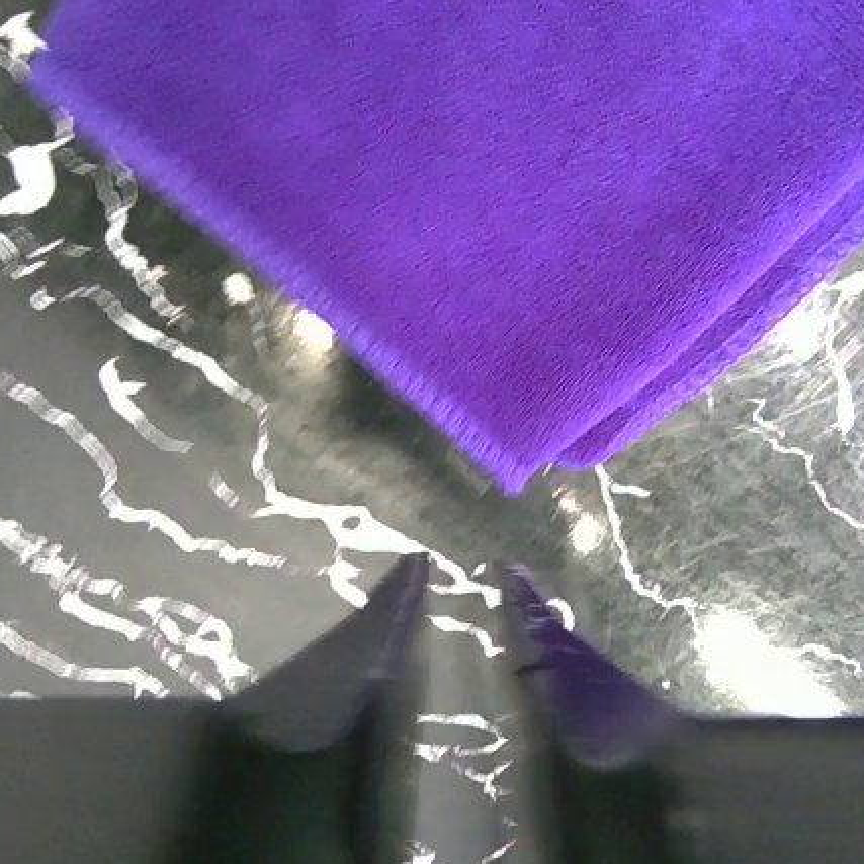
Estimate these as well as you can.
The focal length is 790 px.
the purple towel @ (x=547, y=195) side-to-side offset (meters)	right by 0.017
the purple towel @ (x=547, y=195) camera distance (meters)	0.159
